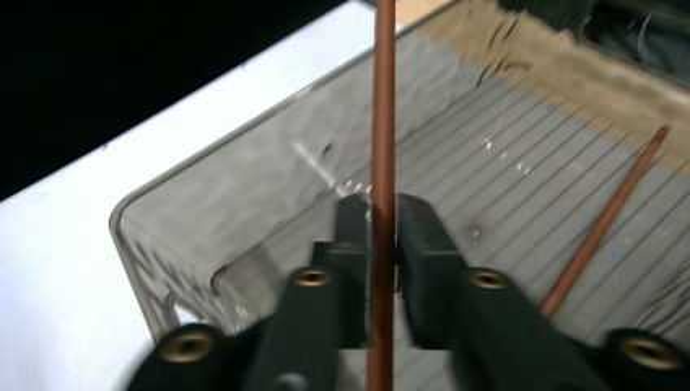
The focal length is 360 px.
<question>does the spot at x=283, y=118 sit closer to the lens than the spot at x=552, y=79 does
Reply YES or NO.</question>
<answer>YES</answer>
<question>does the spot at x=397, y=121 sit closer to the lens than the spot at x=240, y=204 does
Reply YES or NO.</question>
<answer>NO</answer>
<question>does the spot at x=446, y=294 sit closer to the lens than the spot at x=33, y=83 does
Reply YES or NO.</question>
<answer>YES</answer>
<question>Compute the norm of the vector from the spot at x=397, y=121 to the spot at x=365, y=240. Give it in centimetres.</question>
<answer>15.0 centimetres</answer>
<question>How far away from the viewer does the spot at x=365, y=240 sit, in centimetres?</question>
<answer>7.7 centimetres</answer>
